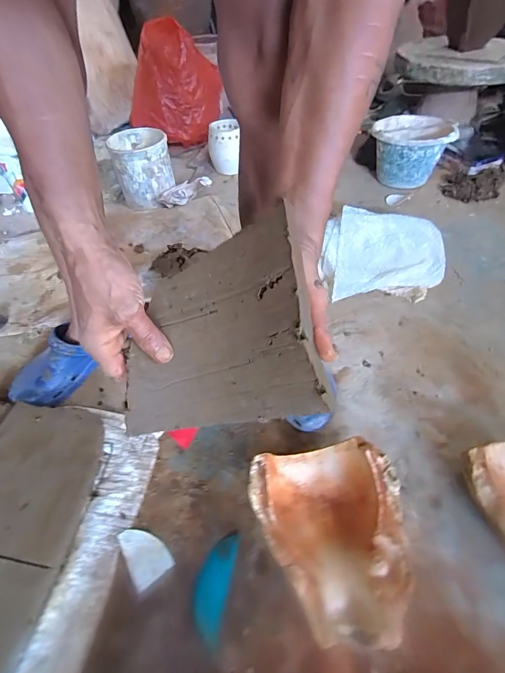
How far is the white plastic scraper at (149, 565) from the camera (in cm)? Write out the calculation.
Edges: (126, 529), (153, 585)
Real span ~ 9.0 cm
Span in the image = sqrt((153 - 126)**2 + (585 - 529)**2) = 62 px
Focal length ~ 340 px
Depth = focal length * real span / span in the image = 340 * 9.0 / 62 = 49.4 cm
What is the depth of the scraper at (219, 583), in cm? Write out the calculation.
Edges: (235, 531), (210, 648)
Real span ~ 16.4 cm
Span in the image = sqrt((235 - 210)**2 + (648 - 531)**2) = 120 px
Depth = focal length * real span / span in the image = 340 * 16.4 / 120 = 46.5 cm
